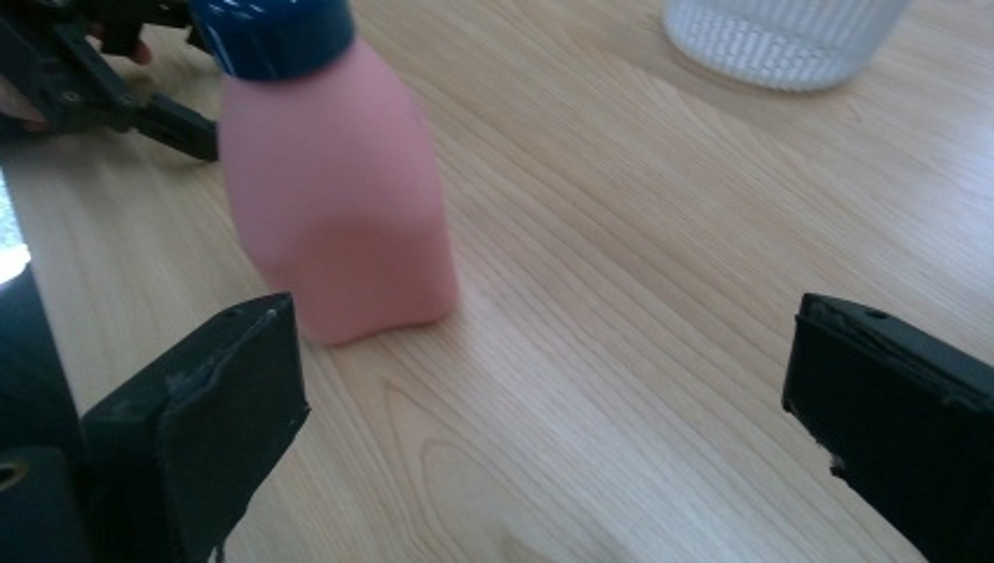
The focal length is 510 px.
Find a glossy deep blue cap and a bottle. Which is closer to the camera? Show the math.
Glossy deep blue cap: pixel (275, 41), depth ≈ 11.9 cm
Bottle: pixel (334, 186), depth ≈ 14.5 cm
Comparison: 11.9 < 14.5
Closer to the camera: glossy deep blue cap
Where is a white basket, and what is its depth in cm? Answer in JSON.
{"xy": [784, 43], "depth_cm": 27.5}
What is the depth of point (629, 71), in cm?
31.4
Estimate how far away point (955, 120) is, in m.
0.274
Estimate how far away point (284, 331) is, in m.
0.082
